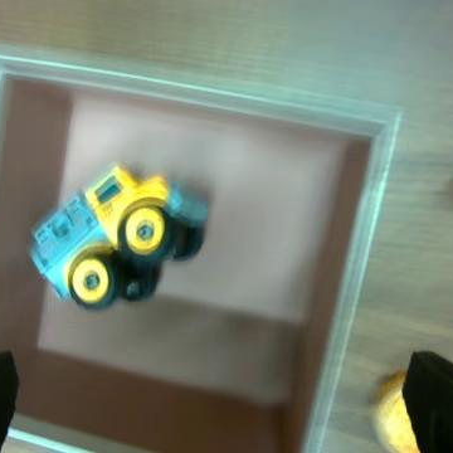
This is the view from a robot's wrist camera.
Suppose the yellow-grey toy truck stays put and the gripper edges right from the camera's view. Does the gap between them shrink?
no
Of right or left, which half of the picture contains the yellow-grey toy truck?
left
